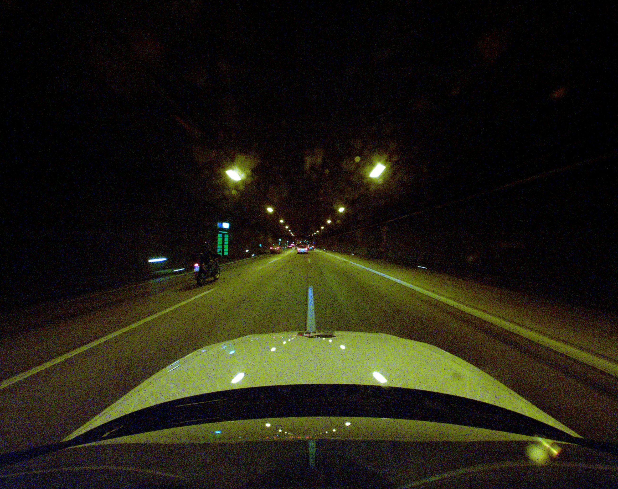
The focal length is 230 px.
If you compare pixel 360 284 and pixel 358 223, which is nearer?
pixel 360 284

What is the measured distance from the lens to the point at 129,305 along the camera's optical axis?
20.1ft

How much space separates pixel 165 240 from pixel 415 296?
1397 cm

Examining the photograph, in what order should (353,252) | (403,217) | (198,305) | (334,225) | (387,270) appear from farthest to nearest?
(334,225) → (353,252) → (403,217) → (387,270) → (198,305)

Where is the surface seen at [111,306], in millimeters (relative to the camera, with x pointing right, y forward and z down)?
(-5385, 6168, 1673)

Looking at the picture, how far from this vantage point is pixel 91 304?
21.0 feet

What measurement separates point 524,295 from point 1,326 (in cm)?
1217

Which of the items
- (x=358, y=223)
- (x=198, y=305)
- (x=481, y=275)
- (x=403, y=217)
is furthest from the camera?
(x=358, y=223)

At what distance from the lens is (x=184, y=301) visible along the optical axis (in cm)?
651

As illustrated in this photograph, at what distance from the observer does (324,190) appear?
48.9 ft

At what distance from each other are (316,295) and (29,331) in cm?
602

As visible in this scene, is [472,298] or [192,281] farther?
[192,281]

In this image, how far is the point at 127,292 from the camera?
8.13 m

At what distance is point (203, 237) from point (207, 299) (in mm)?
13465

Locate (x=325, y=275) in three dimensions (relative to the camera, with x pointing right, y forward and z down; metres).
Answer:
(0.59, 11.15, 1.56)

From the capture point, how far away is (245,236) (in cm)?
3210

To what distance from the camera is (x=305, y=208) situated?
885 inches

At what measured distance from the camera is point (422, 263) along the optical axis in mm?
15143

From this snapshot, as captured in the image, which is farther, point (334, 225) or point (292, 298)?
point (334, 225)

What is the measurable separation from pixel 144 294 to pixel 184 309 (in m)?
3.30

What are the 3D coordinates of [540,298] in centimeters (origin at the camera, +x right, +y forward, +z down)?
(592, 604, 143)

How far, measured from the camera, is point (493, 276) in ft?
30.0

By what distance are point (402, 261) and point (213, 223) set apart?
53.9ft
